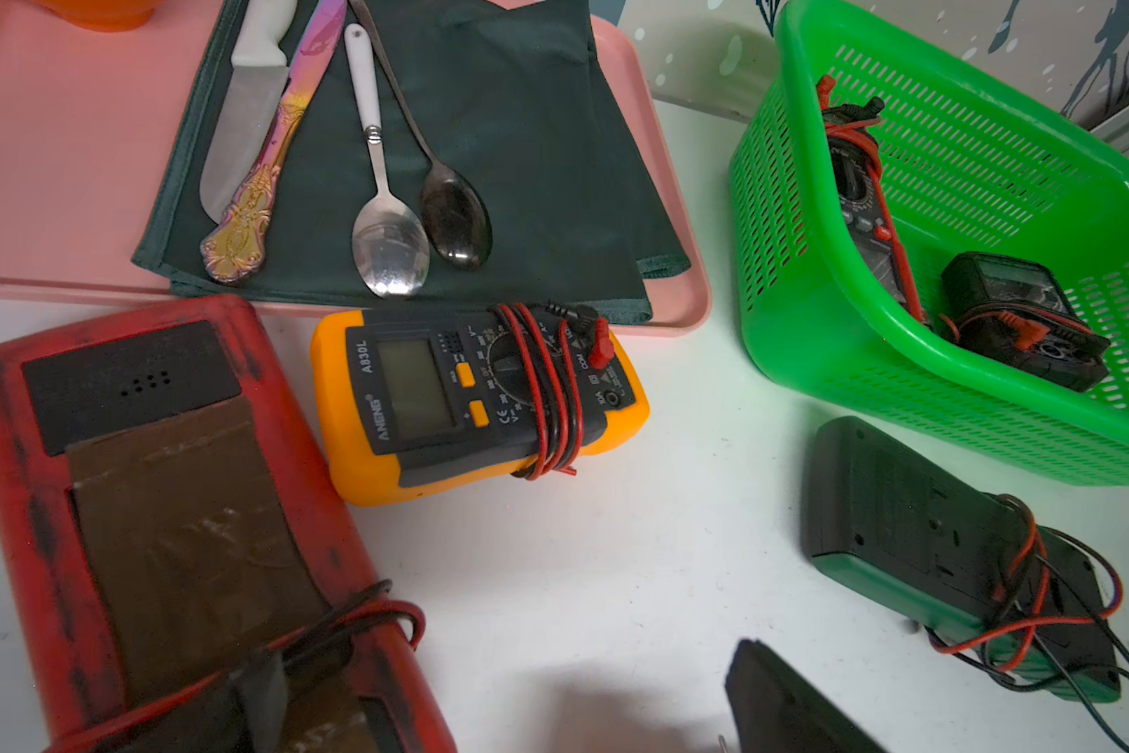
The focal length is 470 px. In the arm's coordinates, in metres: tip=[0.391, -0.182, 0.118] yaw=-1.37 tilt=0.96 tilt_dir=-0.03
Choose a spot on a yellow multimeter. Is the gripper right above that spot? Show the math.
Yellow multimeter: at (476, 400)
Going straight down, the gripper lands at: (426, 653)
Gap right in the picture: about 0.007 m
Gap up in the picture: about 0.082 m
Picture right, in the arm's axes = (cos(yaw), sin(yaw)) = (cos(-1.37), sin(-1.37)) = (0.199, -0.980)
Picture up, in the arm's axes = (-sin(yaw), cos(yaw)) = (0.980, 0.199)
Move = gap right * picture right + gap up * picture up = 0.007 * (0.199, -0.980) + 0.082 * (0.980, 0.199) = (0.082, 0.009) m
New position = tip + move = (0.391, -0.182) + (0.082, 0.009) = (0.473, -0.173) m
Distance to move = sqrt(0.082^2 + 0.009^2) = 0.082 m
Lined up (within 0.02 m)? 0.082 >= 0.02, so no
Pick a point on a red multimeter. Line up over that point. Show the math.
Red multimeter: at (185, 522)
Going straight down, the gripper lands at: (426, 653)
Gap right in the picture: about -0.082 m
Gap up in the picture: about 0.035 m
Picture right, in the arm's axes = (cos(yaw), sin(yaw)) = (cos(-1.37), sin(-1.37)) = (0.199, -0.980)
Picture up, in the arm's axes = (-sin(yaw), cos(yaw)) = (0.980, 0.199)
Move = gap right * picture right + gap up * picture up = -0.082 * (0.199, -0.980) + 0.035 * (0.980, 0.199) = (0.018, 0.087) m
New position = tip + move = (0.391, -0.182) + (0.018, 0.087) = (0.409, -0.095) m
Distance to move = sqrt(0.018^2 + 0.087^2) = 0.089 m
Lined up before the move (within 0.02 m)? 0.089 >= 0.02, so no
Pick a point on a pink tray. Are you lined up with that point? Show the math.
Pink tray: at (26, 203)
Going straight down, the gripper lands at: (426, 653)
Gap right in the picture: about -0.183 m
Gap up in the picture: about 0.163 m
Picture right, in the arm's axes = (cos(yaw), sin(yaw)) = (cos(-1.37), sin(-1.37)) = (0.199, -0.980)
Picture up, in the arm's axes = (-sin(yaw), cos(yaw)) = (0.980, 0.199)
Move = gap right * picture right + gap up * picture up = -0.183 * (0.199, -0.980) + 0.163 * (0.980, 0.199) = (0.123, 0.212) m
New position = tip + move = (0.391, -0.182) + (0.123, 0.212) = (0.514, 0.030) m
Distance to move = sqrt(0.123^2 + 0.212^2) = 0.245 m
Lined up (within 0.02 m)? 0.245 >= 0.02, so no
